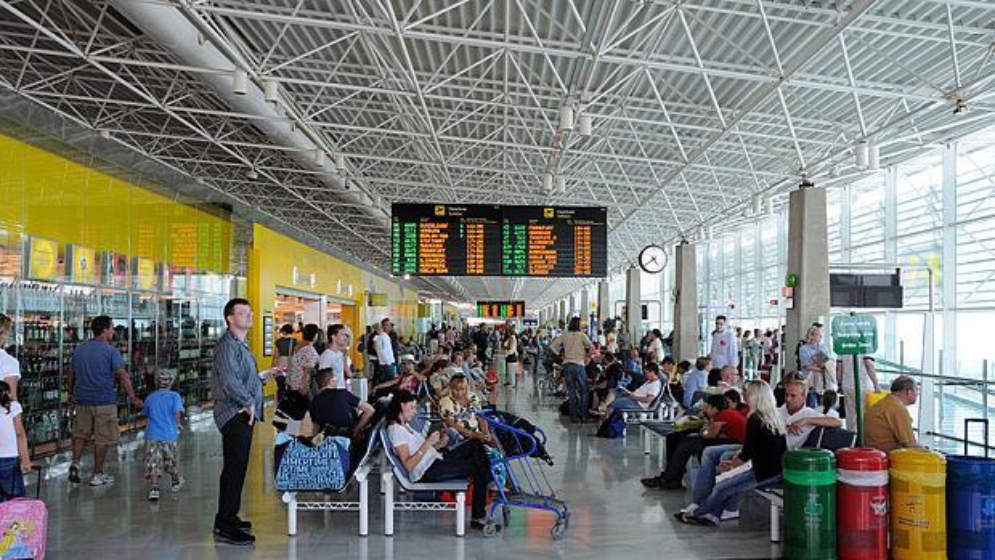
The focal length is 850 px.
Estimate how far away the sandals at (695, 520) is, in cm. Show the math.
Opposite edges: (673, 516), (717, 523)
Actual size ≈ 35.3 cm
Size in pixels = √((717 - 673)² + (523 - 516)²) = 45 px
Distance = focal length × actual size / size in pixels = 850 × 35.3 / 45 = 666.8 cm
